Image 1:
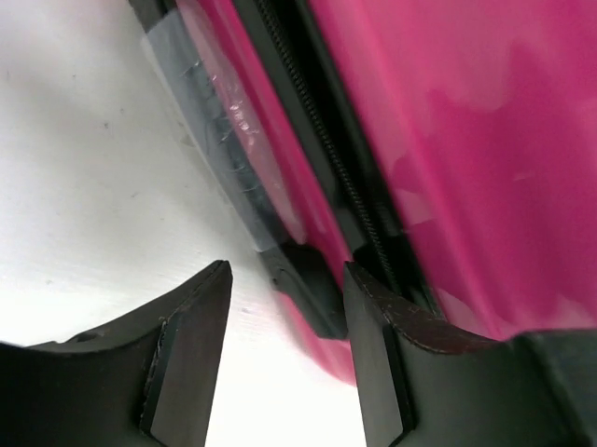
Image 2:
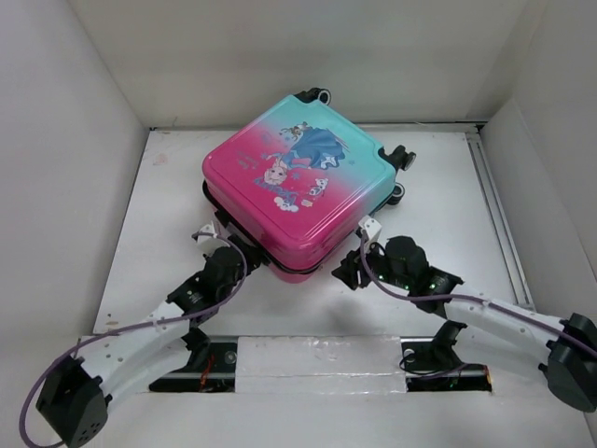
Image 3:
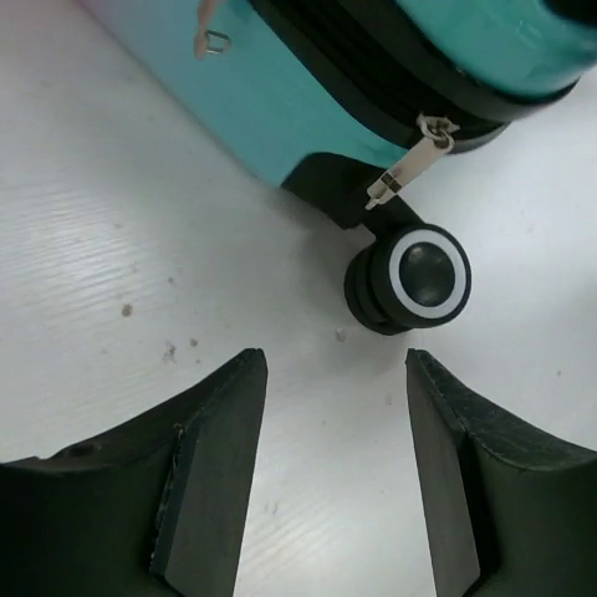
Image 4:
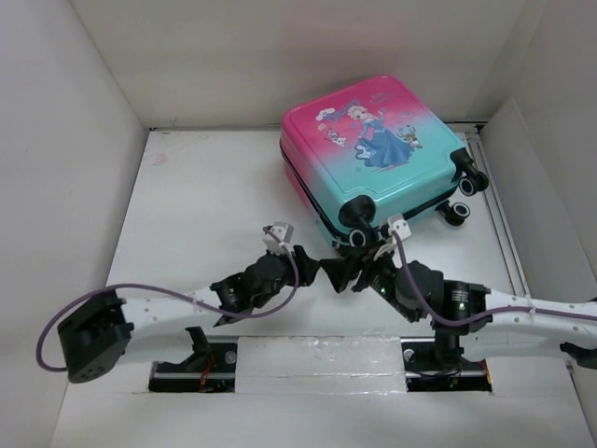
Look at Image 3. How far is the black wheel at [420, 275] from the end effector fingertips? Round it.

5 inches

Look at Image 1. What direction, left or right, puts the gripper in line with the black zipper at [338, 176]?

right

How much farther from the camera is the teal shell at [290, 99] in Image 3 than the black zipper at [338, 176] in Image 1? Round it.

2 inches

